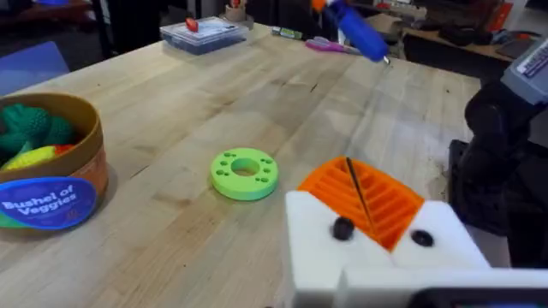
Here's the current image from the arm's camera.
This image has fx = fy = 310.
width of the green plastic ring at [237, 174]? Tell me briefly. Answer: roughly 8.5 cm
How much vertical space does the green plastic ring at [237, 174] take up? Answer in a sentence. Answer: I'd say 2.2 cm.
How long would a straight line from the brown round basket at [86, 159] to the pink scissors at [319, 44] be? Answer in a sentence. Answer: It's about 74.5 cm.
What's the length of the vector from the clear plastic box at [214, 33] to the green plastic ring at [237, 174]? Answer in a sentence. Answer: It comes to 49.4 cm.
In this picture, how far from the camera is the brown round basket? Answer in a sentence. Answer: Its depth is about 29.7 cm.
